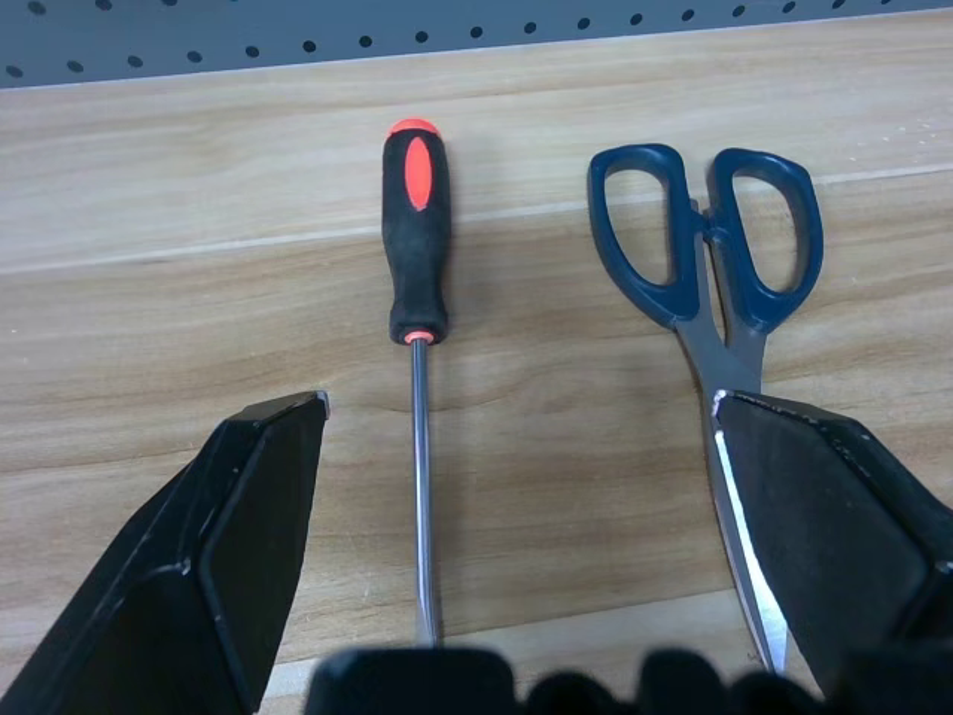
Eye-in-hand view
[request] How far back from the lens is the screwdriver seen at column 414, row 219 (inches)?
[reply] 7.2 in
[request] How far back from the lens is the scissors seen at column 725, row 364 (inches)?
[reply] 7.1 in
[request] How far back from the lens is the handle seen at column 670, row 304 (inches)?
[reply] 7.3 in
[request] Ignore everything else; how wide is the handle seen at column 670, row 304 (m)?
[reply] 0.036 m
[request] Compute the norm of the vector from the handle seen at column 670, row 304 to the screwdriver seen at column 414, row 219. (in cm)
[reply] 8.5 cm
